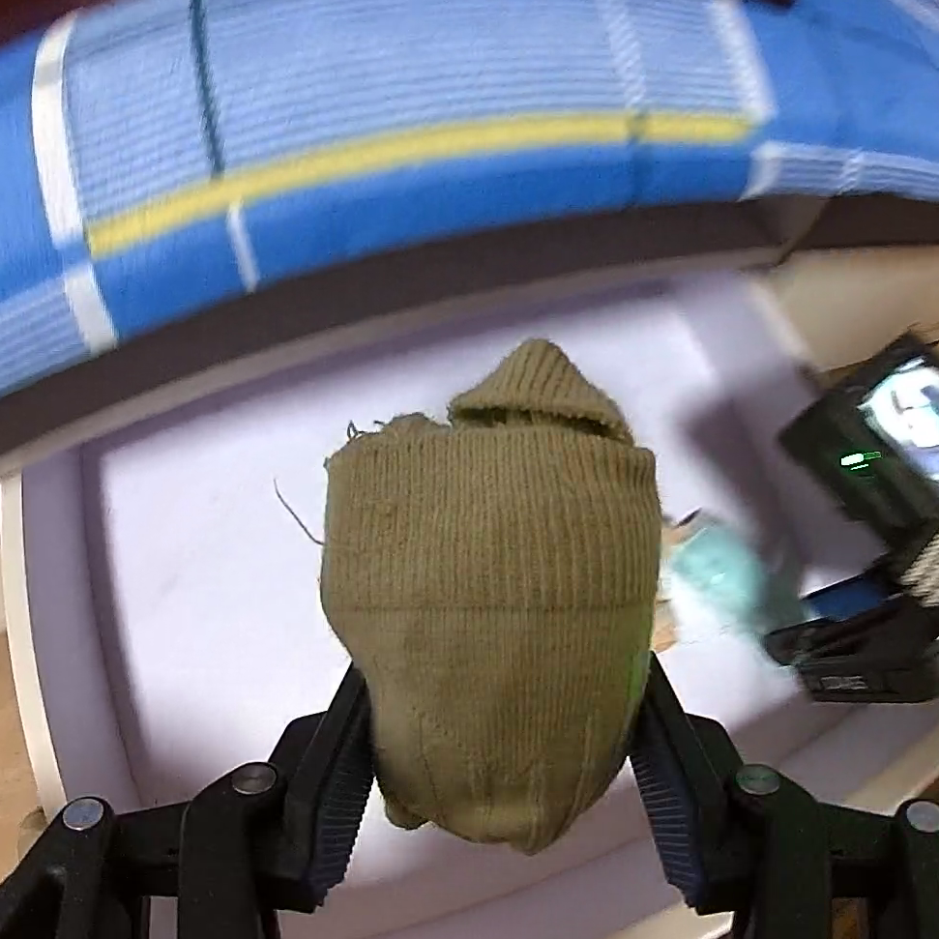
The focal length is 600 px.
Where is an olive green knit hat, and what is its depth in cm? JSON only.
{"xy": [492, 595], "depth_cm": 8.1}
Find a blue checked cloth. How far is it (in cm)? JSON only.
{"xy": [372, 121], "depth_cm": 10.3}
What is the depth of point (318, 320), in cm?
27.0
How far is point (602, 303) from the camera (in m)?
0.411
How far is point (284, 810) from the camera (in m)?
0.068
